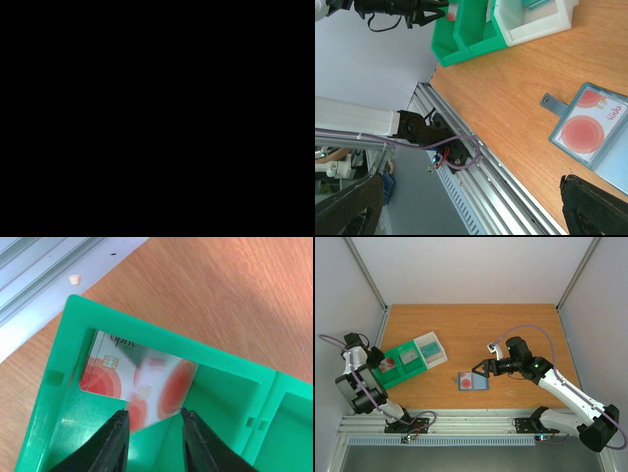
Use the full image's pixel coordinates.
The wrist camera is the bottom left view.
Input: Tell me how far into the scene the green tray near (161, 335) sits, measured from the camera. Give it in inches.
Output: 3.5
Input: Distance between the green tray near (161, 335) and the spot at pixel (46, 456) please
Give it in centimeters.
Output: 7.6
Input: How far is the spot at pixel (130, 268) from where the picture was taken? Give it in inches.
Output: 6.0
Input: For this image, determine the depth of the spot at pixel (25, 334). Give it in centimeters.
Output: 15.1
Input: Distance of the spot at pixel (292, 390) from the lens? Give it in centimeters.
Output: 12.0
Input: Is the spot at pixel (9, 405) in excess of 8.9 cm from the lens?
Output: yes
